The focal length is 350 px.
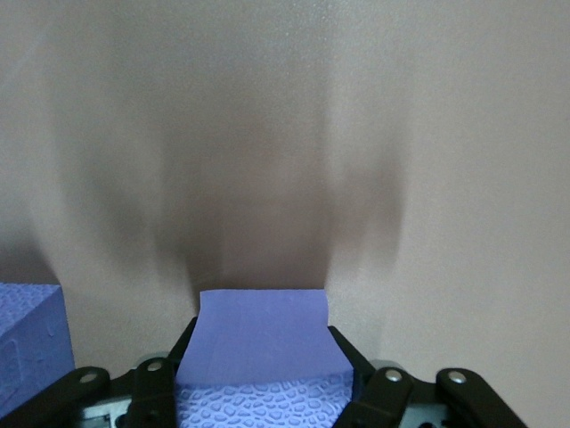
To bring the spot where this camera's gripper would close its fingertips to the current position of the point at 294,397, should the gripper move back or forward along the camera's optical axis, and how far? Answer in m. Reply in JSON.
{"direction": "back", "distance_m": 0.053}

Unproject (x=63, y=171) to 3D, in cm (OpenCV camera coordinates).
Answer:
(-9.6, -2.0, 14.6)

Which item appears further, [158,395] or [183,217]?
[183,217]

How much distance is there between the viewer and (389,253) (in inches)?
6.47

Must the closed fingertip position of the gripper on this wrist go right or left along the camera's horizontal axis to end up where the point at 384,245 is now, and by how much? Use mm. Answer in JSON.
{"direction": "right", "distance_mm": 56}

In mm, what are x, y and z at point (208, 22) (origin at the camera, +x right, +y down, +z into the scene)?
(-30, -74, 130)

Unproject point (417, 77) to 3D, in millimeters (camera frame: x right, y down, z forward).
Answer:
(53, -57, 140)

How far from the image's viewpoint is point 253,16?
130 millimetres

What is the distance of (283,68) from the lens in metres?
0.137

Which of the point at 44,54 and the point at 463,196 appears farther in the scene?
the point at 463,196

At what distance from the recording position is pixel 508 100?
0.144m

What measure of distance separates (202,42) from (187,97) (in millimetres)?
22

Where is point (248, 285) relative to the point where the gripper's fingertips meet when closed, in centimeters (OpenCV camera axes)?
(-0.8, -2.9, 0.3)

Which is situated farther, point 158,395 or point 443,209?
point 443,209

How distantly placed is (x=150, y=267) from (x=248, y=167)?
67 mm

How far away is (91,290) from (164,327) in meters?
0.039

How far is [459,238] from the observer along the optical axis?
0.536 ft

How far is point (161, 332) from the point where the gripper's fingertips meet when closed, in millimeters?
54

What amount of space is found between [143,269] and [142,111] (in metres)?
0.072

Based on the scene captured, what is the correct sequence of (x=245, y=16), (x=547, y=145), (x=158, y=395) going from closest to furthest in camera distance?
(x=158, y=395) → (x=245, y=16) → (x=547, y=145)

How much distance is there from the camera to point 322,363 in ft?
0.398

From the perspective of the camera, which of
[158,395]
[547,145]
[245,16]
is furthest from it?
[547,145]

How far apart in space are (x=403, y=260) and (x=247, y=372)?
9.1 centimetres

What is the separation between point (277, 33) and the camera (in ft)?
0.435

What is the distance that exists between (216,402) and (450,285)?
4.86 inches

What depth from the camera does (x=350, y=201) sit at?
15.5cm

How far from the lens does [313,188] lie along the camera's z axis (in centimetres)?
15.3
